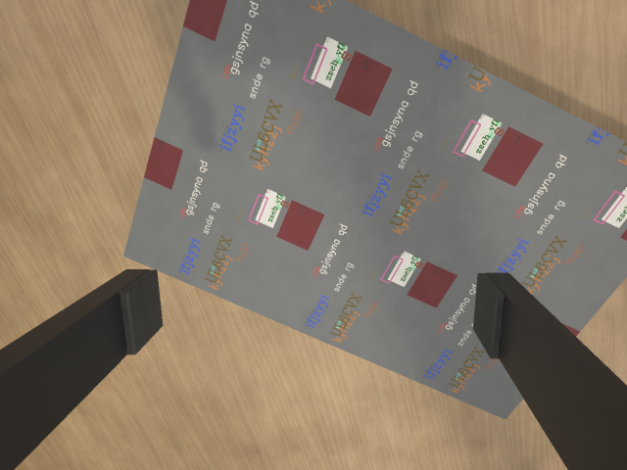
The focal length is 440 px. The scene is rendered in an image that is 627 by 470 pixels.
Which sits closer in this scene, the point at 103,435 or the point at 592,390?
the point at 592,390

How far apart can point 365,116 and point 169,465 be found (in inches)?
12.76

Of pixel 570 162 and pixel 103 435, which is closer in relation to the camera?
pixel 570 162

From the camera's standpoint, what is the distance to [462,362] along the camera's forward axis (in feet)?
0.784

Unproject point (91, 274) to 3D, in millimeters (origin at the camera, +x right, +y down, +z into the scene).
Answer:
(-144, 26, 299)

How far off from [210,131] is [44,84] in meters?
0.112

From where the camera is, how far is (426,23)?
207 mm

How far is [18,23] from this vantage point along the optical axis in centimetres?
24.1

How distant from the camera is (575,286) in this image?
210 mm

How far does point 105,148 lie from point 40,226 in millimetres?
74

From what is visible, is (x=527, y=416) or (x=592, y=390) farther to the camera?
(x=527, y=416)

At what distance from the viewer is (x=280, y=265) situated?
0.233m

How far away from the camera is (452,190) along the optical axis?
20.2 cm

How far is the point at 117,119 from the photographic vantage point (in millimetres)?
253

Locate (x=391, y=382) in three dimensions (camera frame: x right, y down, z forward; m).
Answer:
(0.054, 0.101, 0.296)

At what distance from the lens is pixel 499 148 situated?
0.191 meters

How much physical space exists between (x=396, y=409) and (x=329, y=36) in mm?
245
